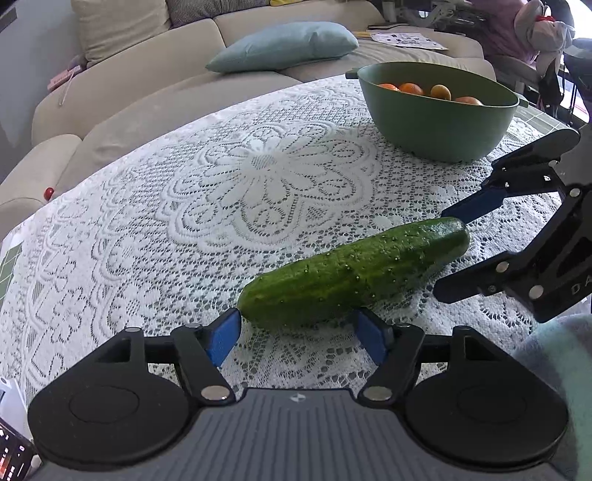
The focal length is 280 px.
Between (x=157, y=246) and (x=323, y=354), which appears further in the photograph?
(x=157, y=246)

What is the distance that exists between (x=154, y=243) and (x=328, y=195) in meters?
0.172

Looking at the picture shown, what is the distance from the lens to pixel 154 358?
0.267 ft

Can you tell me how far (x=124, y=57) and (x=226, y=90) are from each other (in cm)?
73.3

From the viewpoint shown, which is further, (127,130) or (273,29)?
(273,29)

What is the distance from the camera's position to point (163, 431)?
0.042 m

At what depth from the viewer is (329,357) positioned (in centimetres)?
15.0

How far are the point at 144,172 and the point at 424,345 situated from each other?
0.416 metres

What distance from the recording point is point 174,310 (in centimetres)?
18.7

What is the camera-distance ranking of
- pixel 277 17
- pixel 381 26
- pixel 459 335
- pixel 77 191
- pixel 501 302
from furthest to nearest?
pixel 381 26
pixel 277 17
pixel 77 191
pixel 501 302
pixel 459 335

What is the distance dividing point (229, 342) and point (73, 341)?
7.07 inches

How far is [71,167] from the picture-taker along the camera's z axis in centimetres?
52.7

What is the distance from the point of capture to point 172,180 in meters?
0.321

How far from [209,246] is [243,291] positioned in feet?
0.294

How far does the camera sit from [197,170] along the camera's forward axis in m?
0.326

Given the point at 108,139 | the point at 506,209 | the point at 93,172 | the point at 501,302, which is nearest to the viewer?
the point at 501,302

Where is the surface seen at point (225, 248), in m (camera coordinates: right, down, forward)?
(-0.058, 0.001, 0.221)

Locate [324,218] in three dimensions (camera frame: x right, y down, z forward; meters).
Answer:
(0.022, -0.024, 0.227)

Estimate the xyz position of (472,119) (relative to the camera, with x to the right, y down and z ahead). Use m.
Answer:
(0.157, -0.114, 0.191)

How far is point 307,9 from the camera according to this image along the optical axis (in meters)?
1.011

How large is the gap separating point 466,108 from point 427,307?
17.1 centimetres

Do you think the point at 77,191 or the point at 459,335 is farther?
the point at 77,191

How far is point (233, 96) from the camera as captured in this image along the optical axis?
55.2 cm
